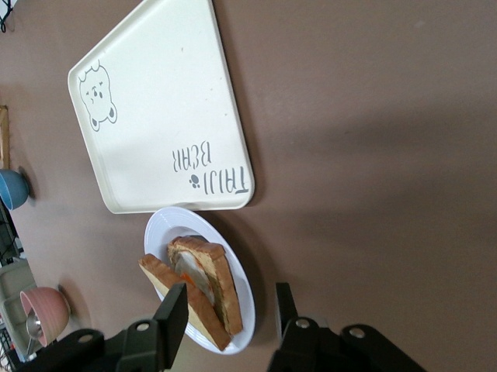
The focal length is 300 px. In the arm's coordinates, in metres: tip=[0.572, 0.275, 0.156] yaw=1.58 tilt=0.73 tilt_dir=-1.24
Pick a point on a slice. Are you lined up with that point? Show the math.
Slice: at (210, 253)
Spot straight below the gripper: (347, 208)
Error right in the picture ≈ -0.133 m
Error up in the picture ≈ -0.074 m
Picture right, in the arm's axes = (cos(yaw), sin(yaw)) = (cos(1.58), sin(1.58)) = (-0.009, 1.000)
Picture up, in the arm's axes = (-sin(yaw), cos(yaw)) = (-1.000, -0.009)
Move = error right × picture right + error up × picture up = -0.133 × (-0.009, 1.000) + (-0.074) × (-1.000, -0.009) = (0.075, -0.132) m
Target = tip + move = (0.572, 0.275) + (0.075, -0.132) = (0.647, 0.143) m
Length of the move = √(0.075² + (-0.132)²) = 0.152 m
Lined up (within 0.02 m)? 0.152 ≥ 0.02, so no
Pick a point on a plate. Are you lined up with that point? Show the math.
Plate: at (169, 222)
Spot straight below the gripper: (347, 208)
Error right in the picture ≈ -0.234 m
Error up in the picture ≈ -0.071 m
Picture right, in the arm's axes = (cos(yaw), sin(yaw)) = (cos(1.58), sin(1.58)) = (-0.009, 1.000)
Picture up, in the arm's axes = (-sin(yaw), cos(yaw)) = (-1.000, -0.009)
Move = error right × picture right + error up × picture up = -0.234 × (-0.009, 1.000) + (-0.071) × (-1.000, -0.009) = (0.073, -0.233) m
Target = tip + move = (0.572, 0.275) + (0.073, -0.233) = (0.645, 0.042) m
Length of the move = √(0.073² + (-0.233)²) = 0.244 m
Lined up (within 0.02 m)? 0.244 ≥ 0.02, so no
